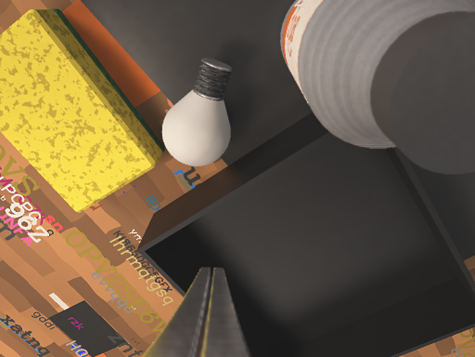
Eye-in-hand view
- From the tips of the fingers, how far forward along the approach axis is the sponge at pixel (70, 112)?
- about 9.7 cm
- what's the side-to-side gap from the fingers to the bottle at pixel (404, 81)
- 3.9 cm to the right
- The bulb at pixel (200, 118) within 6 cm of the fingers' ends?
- no
